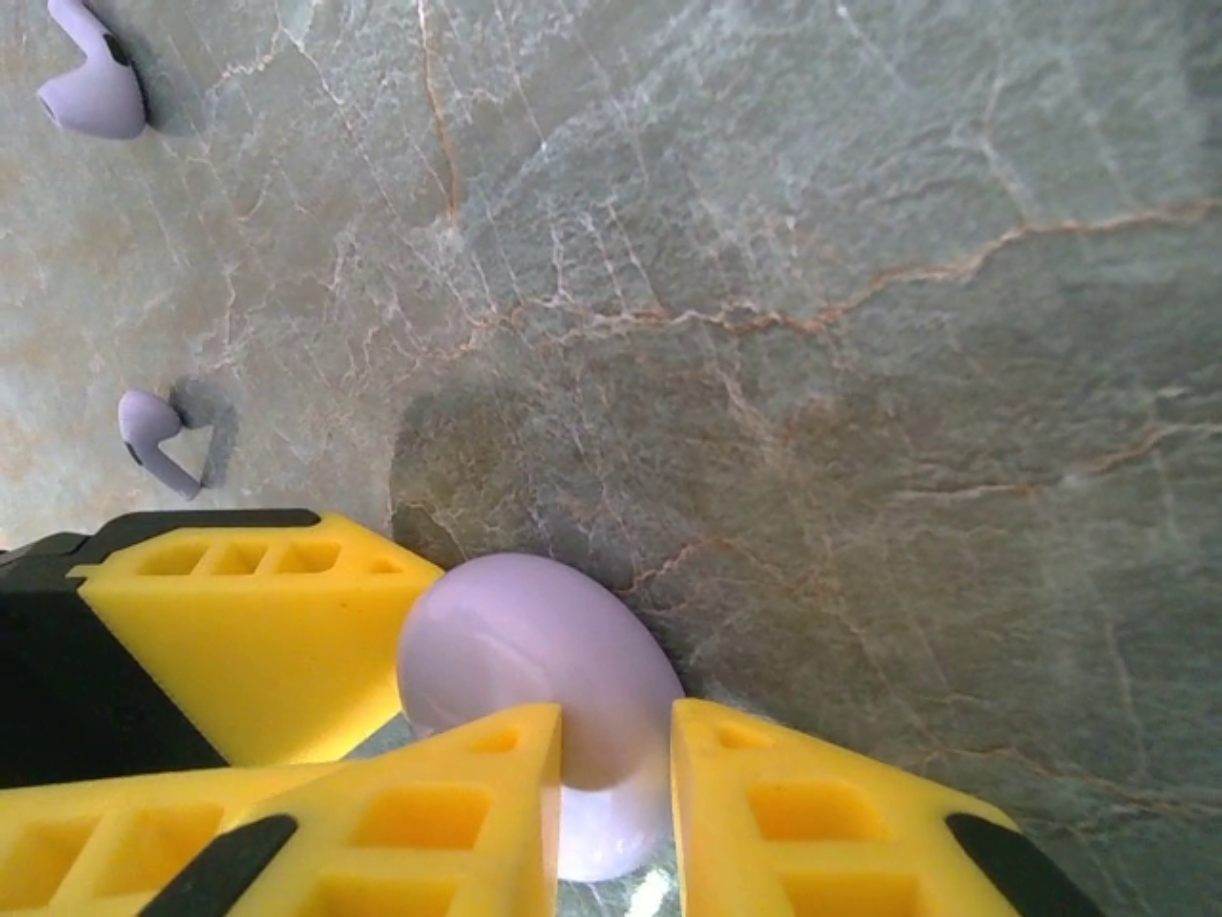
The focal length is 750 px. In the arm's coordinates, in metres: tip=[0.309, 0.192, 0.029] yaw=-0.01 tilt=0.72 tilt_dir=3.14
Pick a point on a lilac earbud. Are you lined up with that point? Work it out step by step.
Lilac earbud: at (92, 86)
Going straight down, the gripper lands at: (621, 733)
Offset right in the picture ~ -0.132 m
Offset up in the picture ~ 0.074 m
Picture right, in the arm's axes = (cos(yaw), sin(yaw)) = (cos(-0.01), sin(-0.01)) = (1.000, -0.010)
Picture up, in the arm's axes = (-sin(yaw), cos(yaw)) = (0.010, 1.000)
Move = offset right * picture right + offset up * picture up = -0.132 * (1.000, -0.010) + 0.074 * (0.010, 1.000) = (-0.131, 0.075) m
New position = tip + move = (0.309, 0.192) + (-0.131, 0.075) = (0.178, 0.267) m
Length of the move = sqrt((-0.131)**2 + 0.075**2) = 0.151 m
Lined up (within 0.02 m)? 0.151 >= 0.02, so no
